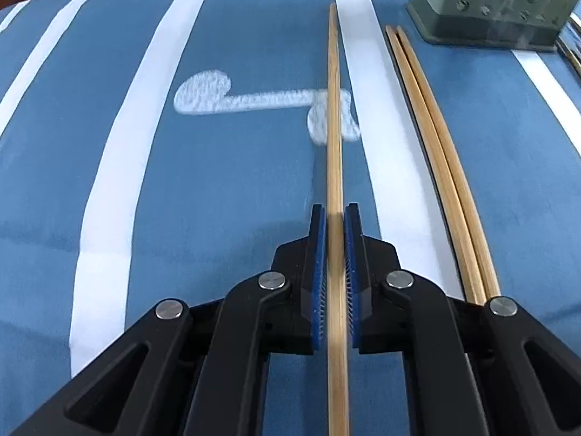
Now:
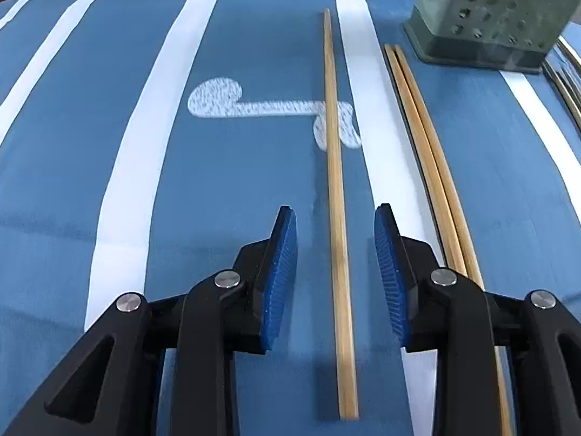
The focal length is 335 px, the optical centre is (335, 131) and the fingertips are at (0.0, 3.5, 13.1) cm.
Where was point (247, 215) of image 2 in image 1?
[234, 216]
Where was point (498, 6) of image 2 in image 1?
out of view
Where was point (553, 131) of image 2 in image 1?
[572, 113]
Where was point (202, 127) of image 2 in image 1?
[189, 124]
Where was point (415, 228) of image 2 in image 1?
[421, 223]
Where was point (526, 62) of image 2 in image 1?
[539, 40]
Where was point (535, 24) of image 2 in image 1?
out of view
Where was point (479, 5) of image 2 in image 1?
out of view
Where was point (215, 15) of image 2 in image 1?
[206, 7]
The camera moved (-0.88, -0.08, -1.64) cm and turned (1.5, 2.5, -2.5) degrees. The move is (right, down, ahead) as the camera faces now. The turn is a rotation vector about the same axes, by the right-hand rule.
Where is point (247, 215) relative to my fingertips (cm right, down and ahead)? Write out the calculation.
In image 1: (234, 216)
Lens distortion: small
Without the rotation = (234, 216) rotated by (-1.5, -2.5, 2.5) degrees = (213, 222)
Disparity in x = 213 - 247 = -34 px
Pixels from centre = 213 - 335 = -122 px
Depth = (focal length * move right - pixels from centre * move ahead) / disparity = (335 * (-0.88) - (-122) * (-1.64)) / (-34) = (-294.8 - 200.08) / (-34) = -494.88 / (-34) = 14.6 cm
Right of the camera: about -4.1 cm
Down from the camera: about 3.9 cm
From the fingertips = (right, down, depth) - fingertips = (-4.1, 3.9, 14.6) - (0.0, 3.5, 13.1) = (-4.1, 0.4, 1.5) cm
Between the fingers? maybe
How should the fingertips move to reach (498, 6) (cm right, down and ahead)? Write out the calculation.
In image 1: out of view, so can't triangulate
Estimated depth: about 20.1 cm
Right of the camera: about 11.3 cm
Down from the camera: about -8.6 cm
From the fingertips = (right, down, depth) - fingertips = (11.3, -8.6, 20.1) - (0.0, 3.5, 13.1) = (11.3, -12.1, 7.0) cm
Between the fingers? no
